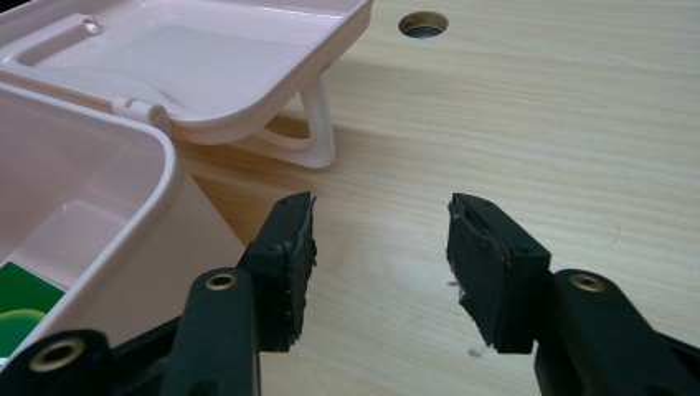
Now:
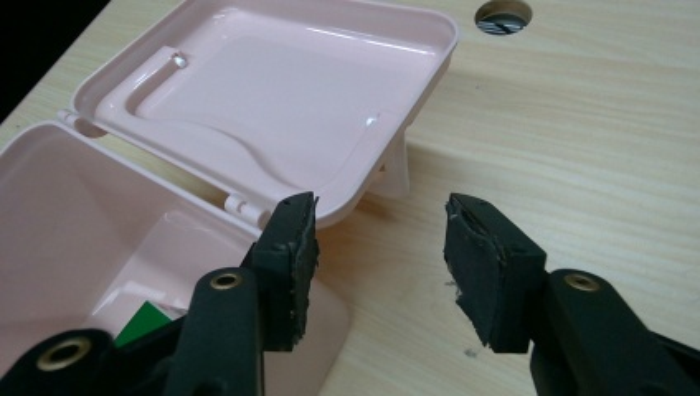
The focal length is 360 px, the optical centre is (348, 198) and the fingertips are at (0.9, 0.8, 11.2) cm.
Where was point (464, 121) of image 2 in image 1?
[391, 105]
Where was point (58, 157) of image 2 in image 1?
out of view
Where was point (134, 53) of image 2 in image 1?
[37, 12]
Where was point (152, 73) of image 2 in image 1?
[57, 32]
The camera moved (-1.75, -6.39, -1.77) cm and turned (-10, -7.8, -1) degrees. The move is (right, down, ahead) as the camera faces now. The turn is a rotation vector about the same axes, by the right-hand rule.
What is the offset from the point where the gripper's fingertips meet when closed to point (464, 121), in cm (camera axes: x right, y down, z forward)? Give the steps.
Same point in image 1: (391, 105)
Lens distortion: small
Corrected for the turn = (391, 105) rotated by (10, 7.8, 1) degrees = (449, 32)
Parallax in y = 32 - 121 = -89 px
Pixels from centre = 32 - 198 = -166 px
Depth = (focal length · move down - pixels from centre · move ahead) / parallax = (360 · (-6.39) - (-166) · (-1.77)) / (-89) = (-2300.4 - 293.82) / (-89) = -2594.22 / (-89) = 29.1 cm
Right of the camera = (x - centre x) · depth / focal length = (464 - 348) · 29.1 / 360 = 9.4 cm
Down from the camera = (y - centre y) · depth / focal length = (121 - 198) · 29.1 / 360 = -6.2 cm
From the fingertips = (right, down, depth) - fingertips = (9.4, -6.2, 29.1) - (0.9, 0.8, 11.2) = (8.5, -7.0, 17.9) cm
Between the fingers? no
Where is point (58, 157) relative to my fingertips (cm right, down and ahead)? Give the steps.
Same point in image 1: out of view, so can't triangulate
Estimated depth ≈ 23.6 cm
Right of the camera ≈ -19.3 cm
Down from the camera ≈ -2.7 cm
From the fingertips = (right, down, depth) - fingertips = (-19.3, -2.7, 23.6) - (0.9, 0.8, 11.2) = (-20.2, -3.5, 12.4) cm
Between the fingers? no
